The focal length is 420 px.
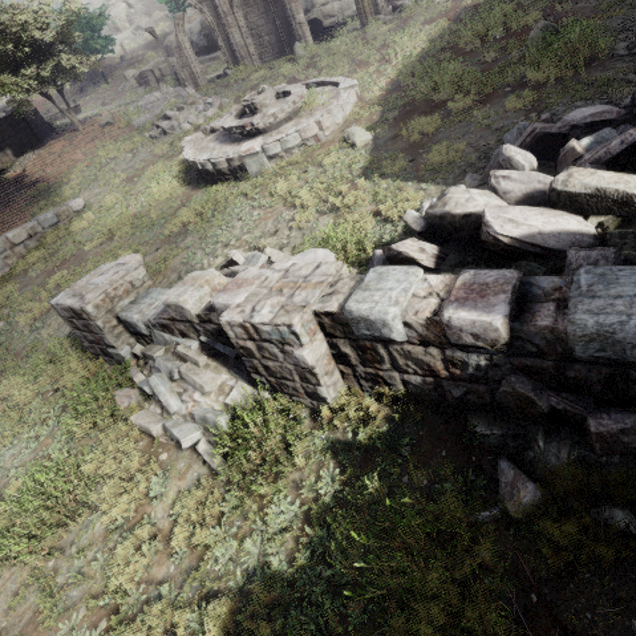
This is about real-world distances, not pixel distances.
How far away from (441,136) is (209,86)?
20481 mm

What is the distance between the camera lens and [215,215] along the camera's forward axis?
11.7 m

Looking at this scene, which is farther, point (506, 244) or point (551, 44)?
point (551, 44)

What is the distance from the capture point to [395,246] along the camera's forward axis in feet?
20.8

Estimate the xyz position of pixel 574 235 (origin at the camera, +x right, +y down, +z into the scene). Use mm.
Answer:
(2956, -954, 4635)

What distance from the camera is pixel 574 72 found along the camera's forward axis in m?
8.45

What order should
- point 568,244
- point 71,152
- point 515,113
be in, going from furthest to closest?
point 71,152 → point 515,113 → point 568,244

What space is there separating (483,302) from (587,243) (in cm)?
172

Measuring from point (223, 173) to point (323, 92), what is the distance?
4.68m

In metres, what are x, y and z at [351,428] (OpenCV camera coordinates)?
(0.44, 1.36, 5.46)

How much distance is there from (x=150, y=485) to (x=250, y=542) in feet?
6.30

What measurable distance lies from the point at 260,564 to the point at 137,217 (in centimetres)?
1205

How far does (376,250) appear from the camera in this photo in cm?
692

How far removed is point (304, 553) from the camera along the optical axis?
4774 mm

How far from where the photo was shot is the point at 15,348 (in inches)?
447

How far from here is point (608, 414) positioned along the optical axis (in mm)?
3765

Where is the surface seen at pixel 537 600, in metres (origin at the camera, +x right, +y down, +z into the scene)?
(1.85, 2.35, 3.66)

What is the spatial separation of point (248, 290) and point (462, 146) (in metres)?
5.71

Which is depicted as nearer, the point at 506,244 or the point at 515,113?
the point at 506,244

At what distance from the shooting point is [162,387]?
6.87m

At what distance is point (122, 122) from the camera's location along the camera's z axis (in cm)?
2422

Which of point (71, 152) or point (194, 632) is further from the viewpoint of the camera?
point (71, 152)

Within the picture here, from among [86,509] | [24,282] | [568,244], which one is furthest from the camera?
[24,282]
